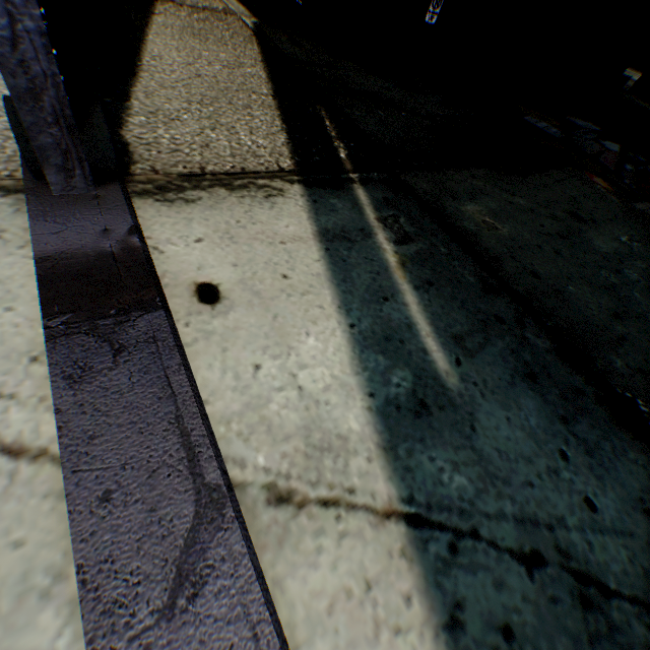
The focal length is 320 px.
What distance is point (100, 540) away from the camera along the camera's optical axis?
41.9 inches

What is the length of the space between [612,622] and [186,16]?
7.19 metres

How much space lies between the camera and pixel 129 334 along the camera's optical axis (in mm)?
1512

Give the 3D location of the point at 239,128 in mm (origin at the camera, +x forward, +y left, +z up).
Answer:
(3055, 807, 1847)

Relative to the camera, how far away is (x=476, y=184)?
12.1ft

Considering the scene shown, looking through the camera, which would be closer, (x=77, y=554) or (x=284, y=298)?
(x=77, y=554)

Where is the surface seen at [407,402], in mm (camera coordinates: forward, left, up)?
(1738, -443, -416)

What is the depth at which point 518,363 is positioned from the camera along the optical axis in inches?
84.1

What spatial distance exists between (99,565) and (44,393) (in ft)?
2.32

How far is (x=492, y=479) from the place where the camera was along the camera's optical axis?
5.24 ft

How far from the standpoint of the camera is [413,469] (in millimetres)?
1527

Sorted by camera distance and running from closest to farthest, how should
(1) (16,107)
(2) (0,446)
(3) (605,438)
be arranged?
(2) (0,446) < (1) (16,107) < (3) (605,438)

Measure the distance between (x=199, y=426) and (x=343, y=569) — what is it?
2.58ft

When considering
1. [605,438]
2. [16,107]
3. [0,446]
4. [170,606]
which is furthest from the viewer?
[605,438]

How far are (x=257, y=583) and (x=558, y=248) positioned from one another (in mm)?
3747

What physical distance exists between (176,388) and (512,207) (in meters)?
3.80

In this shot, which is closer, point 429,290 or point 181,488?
point 181,488

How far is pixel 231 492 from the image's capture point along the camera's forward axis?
4.11ft

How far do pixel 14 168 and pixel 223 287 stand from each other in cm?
155

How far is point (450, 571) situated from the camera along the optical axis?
132 centimetres

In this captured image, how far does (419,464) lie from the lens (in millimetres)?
1550

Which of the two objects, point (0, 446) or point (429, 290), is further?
point (429, 290)

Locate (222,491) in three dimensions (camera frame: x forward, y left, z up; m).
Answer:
(1.24, 0.39, -0.63)
